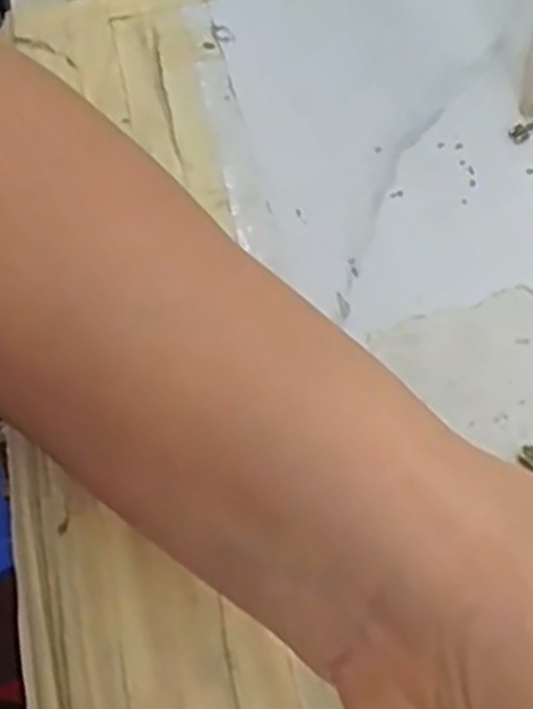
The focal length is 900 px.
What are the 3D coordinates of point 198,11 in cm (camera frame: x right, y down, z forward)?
(-2.5, -12.4, 31.7)

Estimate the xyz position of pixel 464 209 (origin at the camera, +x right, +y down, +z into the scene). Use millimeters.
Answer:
(63, -46, 281)

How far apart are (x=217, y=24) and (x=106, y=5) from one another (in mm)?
42

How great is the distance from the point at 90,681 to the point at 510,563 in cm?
13.5

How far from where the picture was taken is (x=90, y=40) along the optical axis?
12.40 inches

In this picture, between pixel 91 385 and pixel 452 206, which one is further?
pixel 452 206

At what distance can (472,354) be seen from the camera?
0.262 metres

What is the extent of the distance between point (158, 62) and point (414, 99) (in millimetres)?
90

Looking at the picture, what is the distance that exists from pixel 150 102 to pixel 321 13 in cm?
7.1

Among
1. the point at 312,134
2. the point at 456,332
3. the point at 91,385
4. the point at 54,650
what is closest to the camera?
the point at 91,385

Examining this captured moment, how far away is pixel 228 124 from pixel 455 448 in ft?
0.584

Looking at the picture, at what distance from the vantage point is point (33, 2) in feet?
1.074

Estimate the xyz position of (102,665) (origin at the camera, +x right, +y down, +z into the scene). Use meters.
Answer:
(-0.039, 0.074, 0.232)

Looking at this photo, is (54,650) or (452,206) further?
(452,206)

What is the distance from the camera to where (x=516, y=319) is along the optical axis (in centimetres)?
26.5

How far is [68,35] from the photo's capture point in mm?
318

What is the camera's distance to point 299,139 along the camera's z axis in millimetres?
293

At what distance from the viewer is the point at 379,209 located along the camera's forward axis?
0.282 metres

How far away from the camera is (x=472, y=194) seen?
282 millimetres

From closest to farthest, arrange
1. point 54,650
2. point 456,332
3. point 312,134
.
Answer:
point 54,650
point 456,332
point 312,134

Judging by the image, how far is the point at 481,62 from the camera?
0.299 meters

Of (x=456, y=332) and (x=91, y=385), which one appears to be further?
(x=456, y=332)

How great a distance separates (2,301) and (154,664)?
95mm
